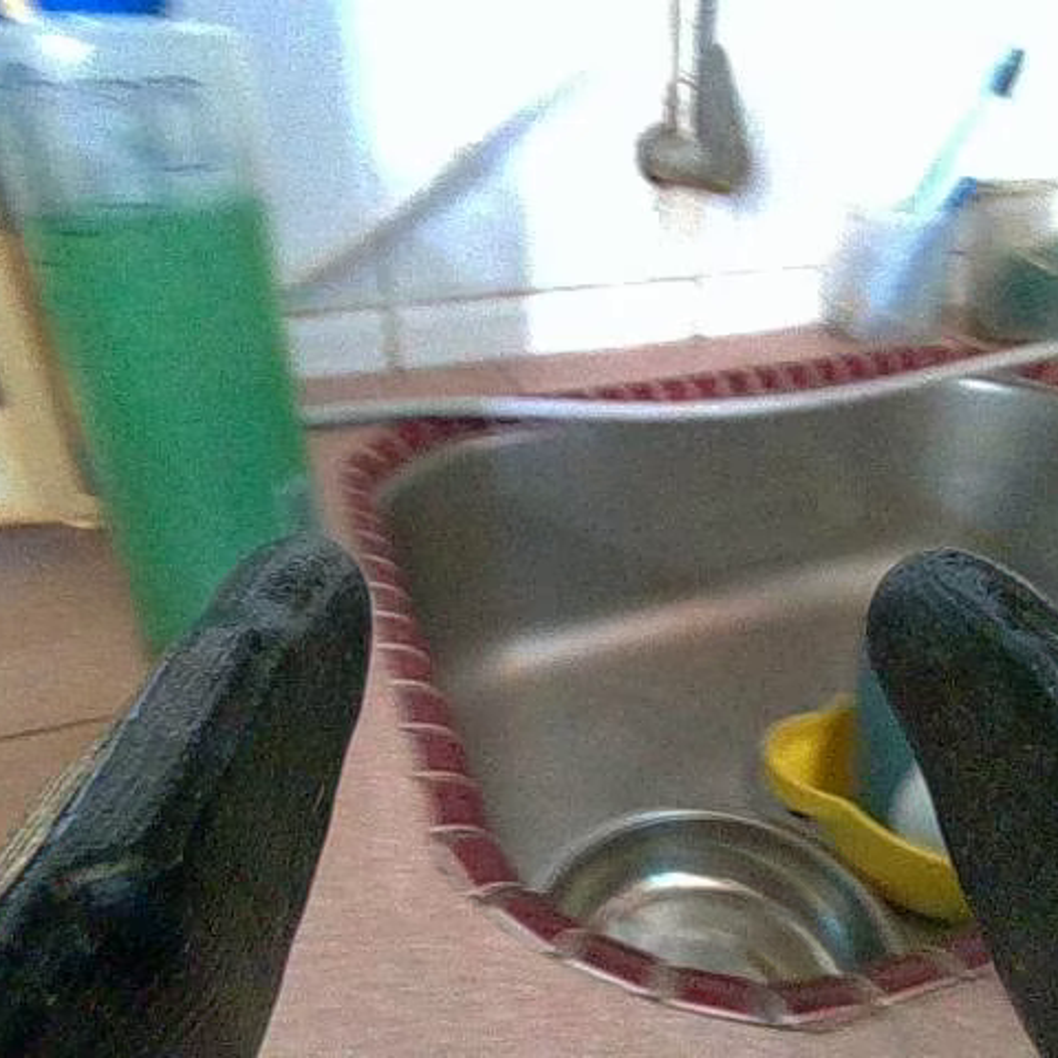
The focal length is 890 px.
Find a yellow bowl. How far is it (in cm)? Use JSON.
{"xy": [810, 748], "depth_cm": 38.3}
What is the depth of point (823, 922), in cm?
34.5
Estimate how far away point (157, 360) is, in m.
0.21
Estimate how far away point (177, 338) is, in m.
0.21
